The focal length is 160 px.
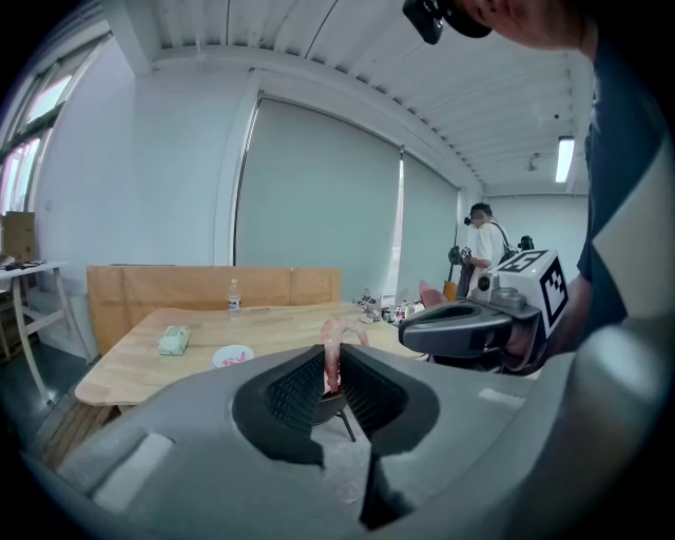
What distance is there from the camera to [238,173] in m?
1.04

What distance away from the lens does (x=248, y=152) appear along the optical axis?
1.07 meters

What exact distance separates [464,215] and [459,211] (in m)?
0.14

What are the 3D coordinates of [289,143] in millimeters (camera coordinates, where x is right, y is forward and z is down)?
(-421, 1214, -1132)

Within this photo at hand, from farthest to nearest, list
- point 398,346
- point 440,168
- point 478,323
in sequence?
point 440,168, point 398,346, point 478,323

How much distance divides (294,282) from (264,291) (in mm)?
235

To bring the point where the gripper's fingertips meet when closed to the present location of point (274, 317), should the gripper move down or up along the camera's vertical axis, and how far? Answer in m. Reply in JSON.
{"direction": "down", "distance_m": 0.257}

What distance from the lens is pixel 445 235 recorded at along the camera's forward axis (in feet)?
8.50

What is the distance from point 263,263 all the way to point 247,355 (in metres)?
0.90

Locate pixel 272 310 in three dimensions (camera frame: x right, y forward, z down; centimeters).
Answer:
(-42.6, 101.9, 29.5)

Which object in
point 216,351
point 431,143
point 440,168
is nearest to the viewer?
point 216,351

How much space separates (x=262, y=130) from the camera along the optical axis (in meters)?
1.08

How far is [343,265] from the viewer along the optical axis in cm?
167.8

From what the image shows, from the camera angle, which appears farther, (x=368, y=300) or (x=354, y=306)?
(x=368, y=300)

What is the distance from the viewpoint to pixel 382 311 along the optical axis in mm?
1861

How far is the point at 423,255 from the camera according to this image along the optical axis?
90.52 inches

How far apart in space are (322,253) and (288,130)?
48.87 inches

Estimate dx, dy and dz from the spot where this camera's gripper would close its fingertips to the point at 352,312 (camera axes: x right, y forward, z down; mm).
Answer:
(114, 986, 269)

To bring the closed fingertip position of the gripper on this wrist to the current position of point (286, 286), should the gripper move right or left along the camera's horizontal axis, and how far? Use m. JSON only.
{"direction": "left", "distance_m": 0.375}

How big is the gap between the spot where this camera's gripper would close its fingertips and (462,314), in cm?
14.3

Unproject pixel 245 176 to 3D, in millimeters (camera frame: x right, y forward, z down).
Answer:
(-742, 1103, -747)

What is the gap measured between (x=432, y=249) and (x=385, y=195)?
1.33 meters

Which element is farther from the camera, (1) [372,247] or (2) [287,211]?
(1) [372,247]

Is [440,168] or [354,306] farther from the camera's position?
[440,168]

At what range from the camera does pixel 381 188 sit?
5.759ft

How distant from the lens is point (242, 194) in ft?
3.67

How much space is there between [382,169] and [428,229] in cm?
122.6
